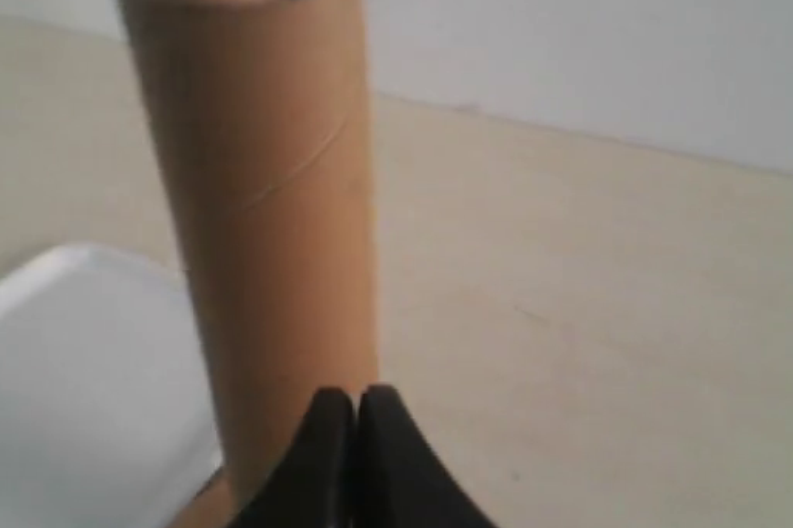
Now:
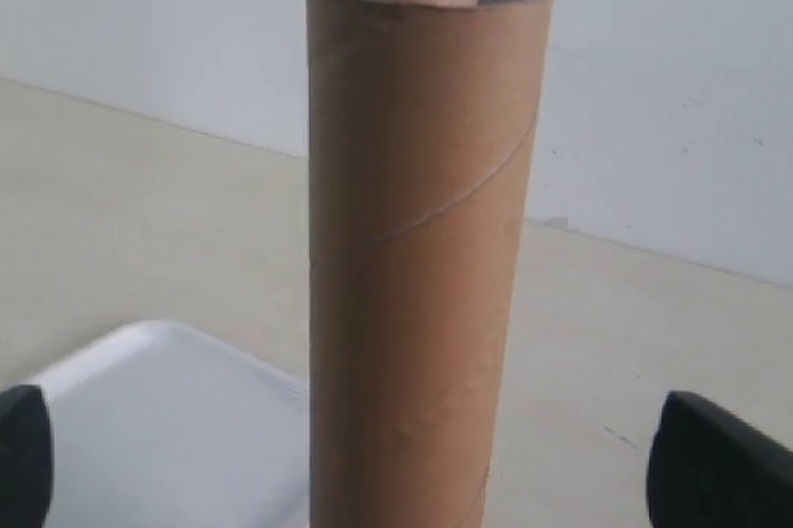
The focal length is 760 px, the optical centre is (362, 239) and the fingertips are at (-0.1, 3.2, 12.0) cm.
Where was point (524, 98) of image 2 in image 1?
[345, 76]
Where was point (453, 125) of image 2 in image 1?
[275, 113]
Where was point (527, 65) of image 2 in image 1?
[346, 45]
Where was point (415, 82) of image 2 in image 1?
[228, 75]
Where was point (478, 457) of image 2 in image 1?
[356, 383]
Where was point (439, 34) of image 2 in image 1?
[242, 32]
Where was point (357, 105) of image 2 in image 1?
[178, 97]
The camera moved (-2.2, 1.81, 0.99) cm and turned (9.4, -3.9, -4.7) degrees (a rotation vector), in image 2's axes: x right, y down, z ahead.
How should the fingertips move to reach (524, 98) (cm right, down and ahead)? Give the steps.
Match in image 1: (345, 76)
Lens distortion: small
With the camera's turn undone = (345, 76) rotated by (-9.4, 3.9, 4.7) degrees = (405, 204)
Disparity in x = 405 − 524 = -119 px
Pixels from centre = 405 − 362 = 43 px
Depth = (focal length × move right − pixels from centre × move ahead) / disparity = (760 × (-2.2) − 43 × 0.99) / (-119) = (-1672 − 42.57) / (-119) = -1714.57 / (-119) = 14.4 cm
Right of the camera = (x − centre x) × depth / focal length = (524 − 362) × 14.4 / 760 = 3.1 cm
Down from the camera = (y − centre y) × depth / focal length = (98 − 239) × 14.4 / 760 = -2.7 cm
Offset = (right, down, depth) − fingertips = (3.1, -2.7, 14.4) − (-0.1, 3.2, 12.0) = (3.2, -5.9, 2.4) cm
If I closed now, would that point be between the fingertips? no
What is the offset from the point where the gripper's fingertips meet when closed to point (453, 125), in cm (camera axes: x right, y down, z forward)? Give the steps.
Match in image 1: (275, 113)
Lens distortion: small
With the camera's turn undone = (275, 113) rotated by (-9.4, 3.9, 4.7) degrees = (333, 235)
Disparity in x = 333 − 453 = -120 px
Pixels from centre = 333 − 362 = -29 px
Depth = (focal length × move right − pixels from centre × move ahead) / disparity = (760 × (-2.2) − (-29) × 0.99) / (-120) = (-1672 − (-28.71)) / (-120) = -1643.29 / (-120) = 13.7 cm
Right of the camera = (x − centre x) × depth / focal length = (453 − 362) × 13.7 / 760 = 1.6 cm
Down from the camera = (y − centre y) × depth / focal length = (125 − 239) × 13.7 / 760 = -2.1 cm
Offset = (right, down, depth) − fingertips = (1.6, -2.1, 13.7) − (-0.1, 3.2, 12.0) = (1.7, -5.3, 1.7) cm
If I closed now, would that point be between the fingertips? no
